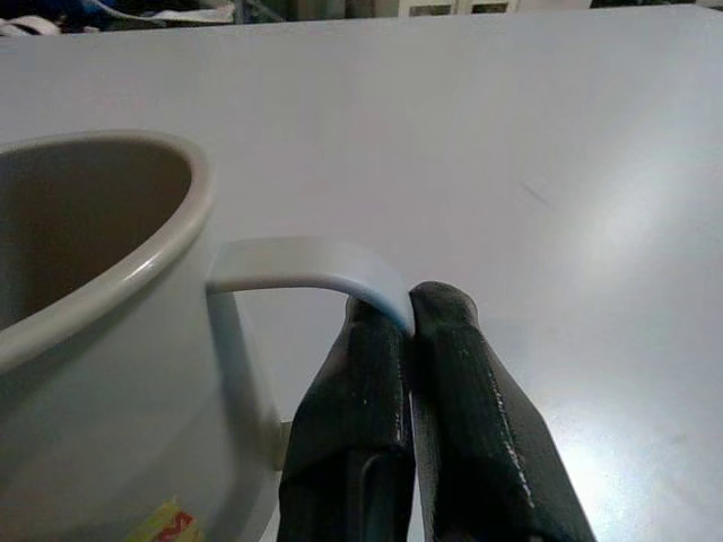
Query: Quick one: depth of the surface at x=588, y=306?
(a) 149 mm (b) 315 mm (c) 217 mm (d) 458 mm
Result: c
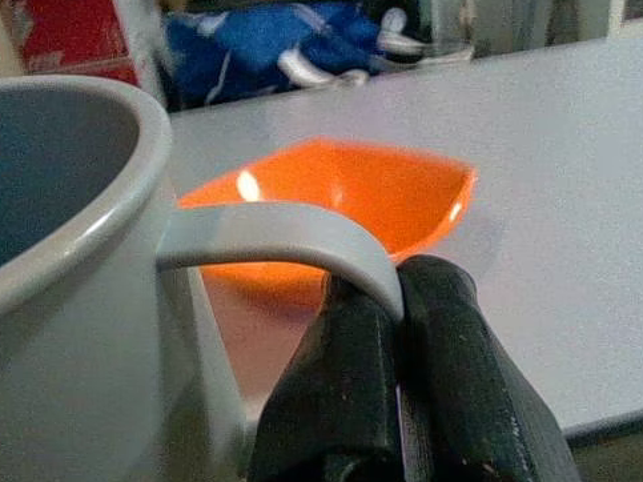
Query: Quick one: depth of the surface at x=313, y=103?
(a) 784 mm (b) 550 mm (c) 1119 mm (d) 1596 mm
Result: a
